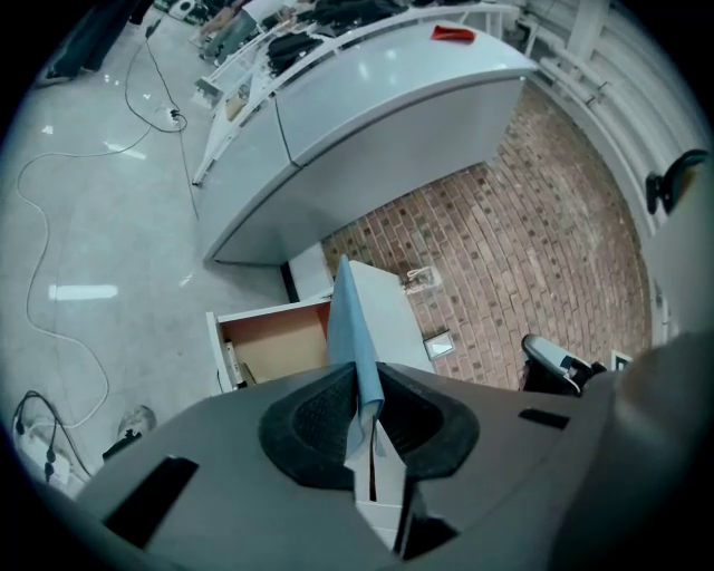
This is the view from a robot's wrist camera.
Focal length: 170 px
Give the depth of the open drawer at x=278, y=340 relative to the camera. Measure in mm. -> 404 mm
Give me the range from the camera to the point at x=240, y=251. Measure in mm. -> 718 mm
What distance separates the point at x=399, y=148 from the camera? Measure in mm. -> 479 mm
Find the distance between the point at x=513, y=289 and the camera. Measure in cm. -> 66.2 cm
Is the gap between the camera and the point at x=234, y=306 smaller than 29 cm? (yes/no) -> no
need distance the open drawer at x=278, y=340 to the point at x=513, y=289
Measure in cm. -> 100.7 cm
